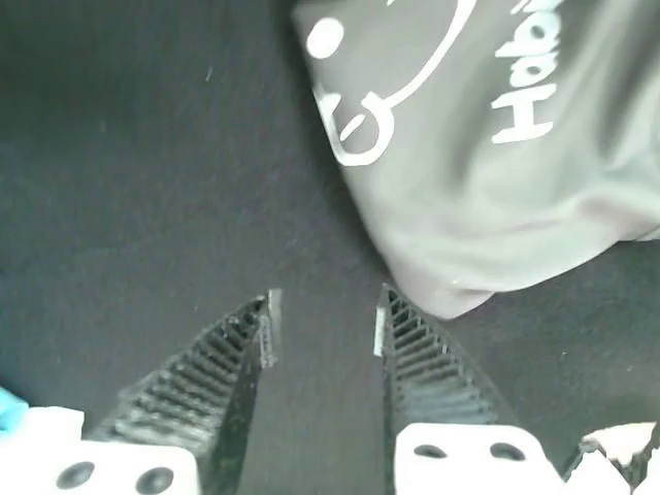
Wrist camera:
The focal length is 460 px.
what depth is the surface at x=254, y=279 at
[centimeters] 24.9 centimeters
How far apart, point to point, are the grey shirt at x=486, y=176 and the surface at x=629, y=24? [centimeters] 9.0 centimeters
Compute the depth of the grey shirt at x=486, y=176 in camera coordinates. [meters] 0.225 meters
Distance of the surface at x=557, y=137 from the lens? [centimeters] 22.2 centimeters
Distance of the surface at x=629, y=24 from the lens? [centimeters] 20.8 centimeters
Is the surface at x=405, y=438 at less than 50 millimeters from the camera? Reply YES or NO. NO
